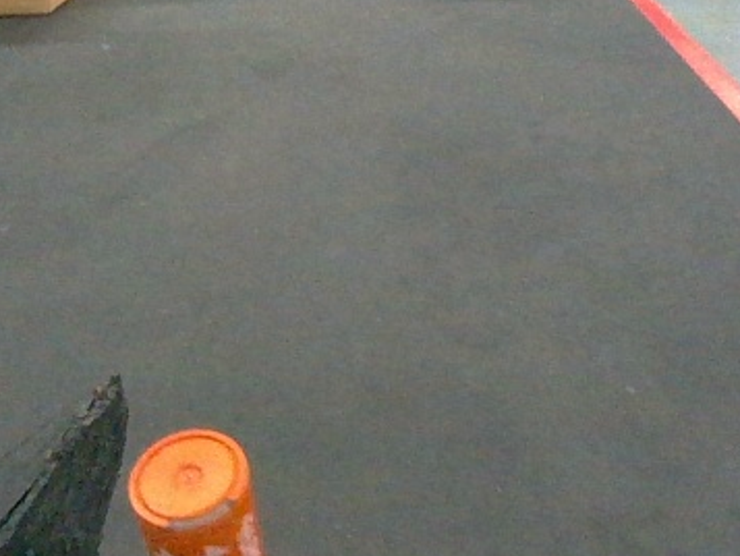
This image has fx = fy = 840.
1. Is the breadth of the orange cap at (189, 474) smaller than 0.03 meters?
No
